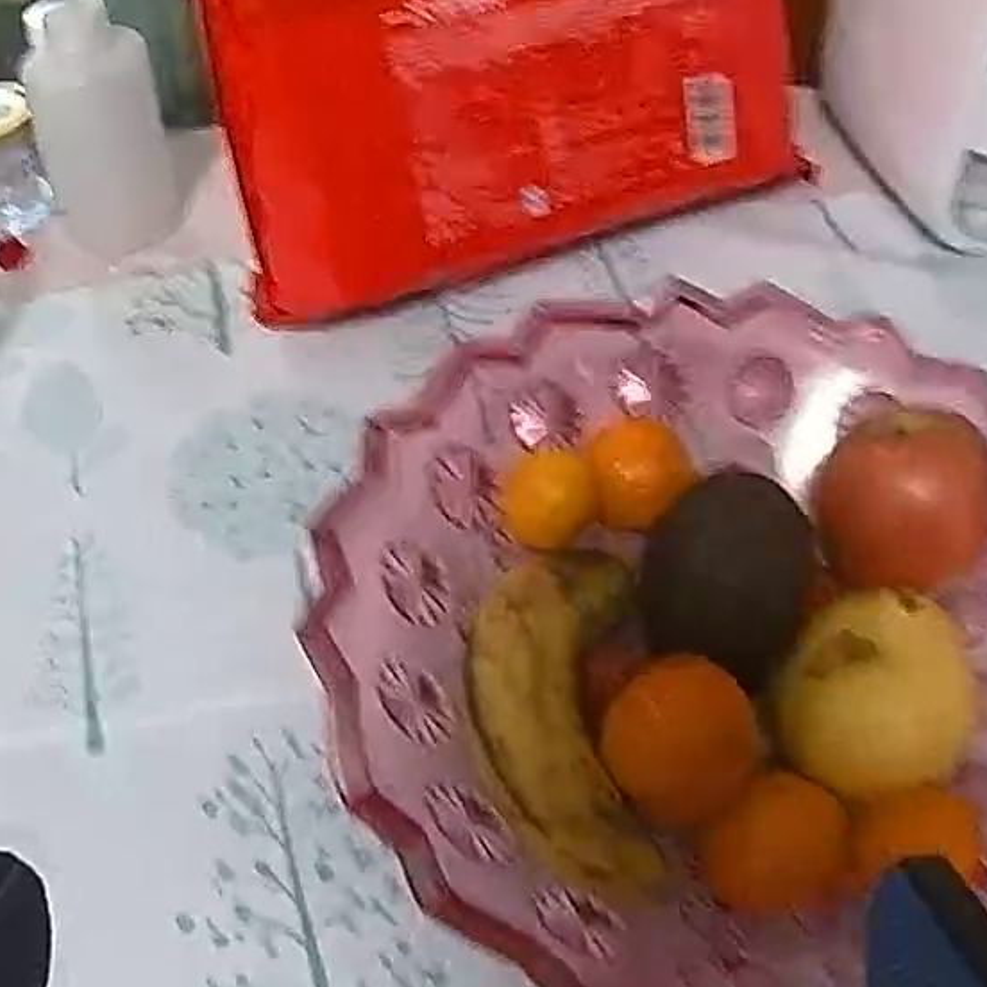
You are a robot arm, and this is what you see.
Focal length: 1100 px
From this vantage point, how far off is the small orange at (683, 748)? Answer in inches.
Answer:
11.4 inches.
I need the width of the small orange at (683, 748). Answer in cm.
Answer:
Close to 4.4 centimetres.
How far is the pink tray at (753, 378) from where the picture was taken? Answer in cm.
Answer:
The camera is 40.4 centimetres from the pink tray at (753, 378).
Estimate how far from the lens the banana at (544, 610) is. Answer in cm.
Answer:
It's 33.6 centimetres away.
